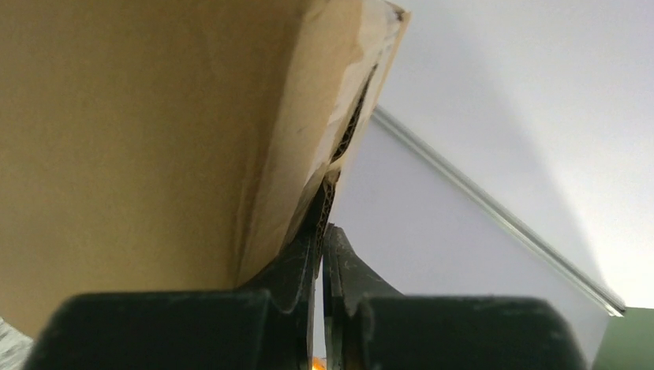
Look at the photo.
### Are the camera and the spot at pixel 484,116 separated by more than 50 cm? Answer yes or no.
Yes

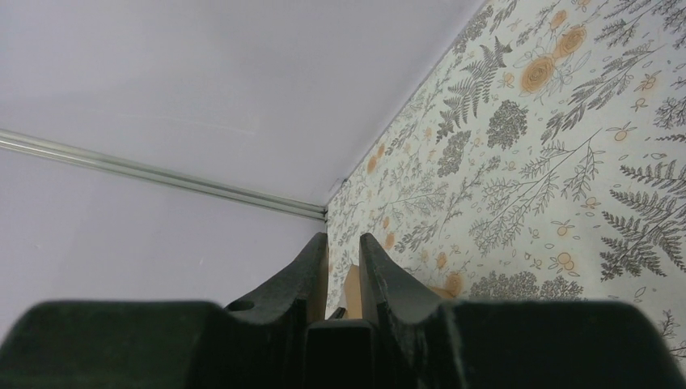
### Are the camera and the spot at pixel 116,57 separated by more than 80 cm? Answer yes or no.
No

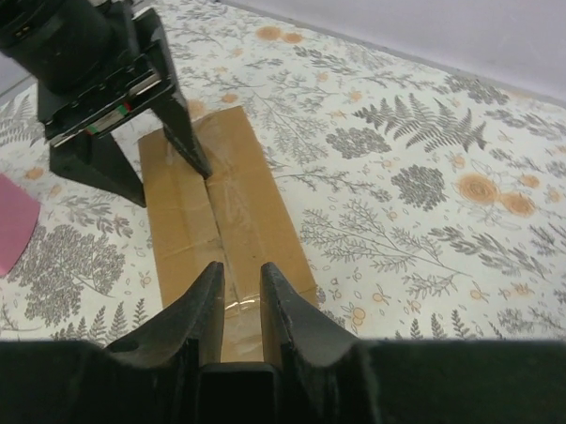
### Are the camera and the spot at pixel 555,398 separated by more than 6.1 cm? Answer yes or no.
No

